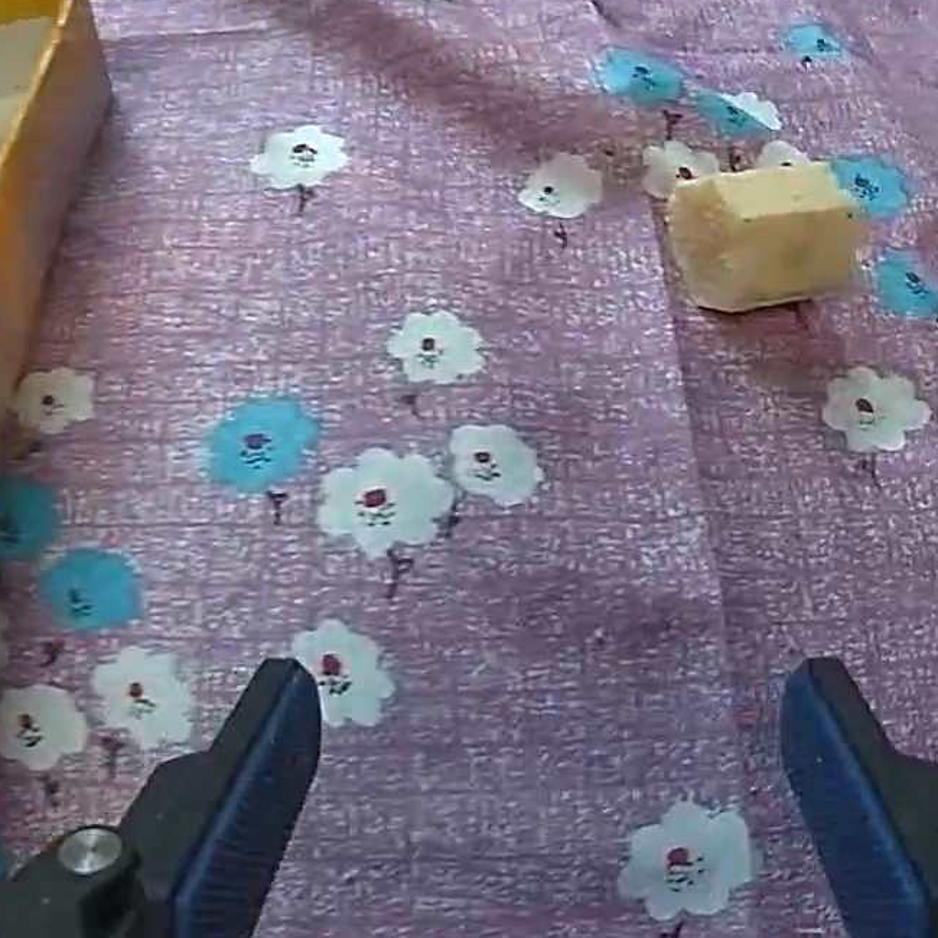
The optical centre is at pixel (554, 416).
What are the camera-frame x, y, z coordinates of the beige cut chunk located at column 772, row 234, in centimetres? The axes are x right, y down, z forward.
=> [5.0, -4.6, 18.7]
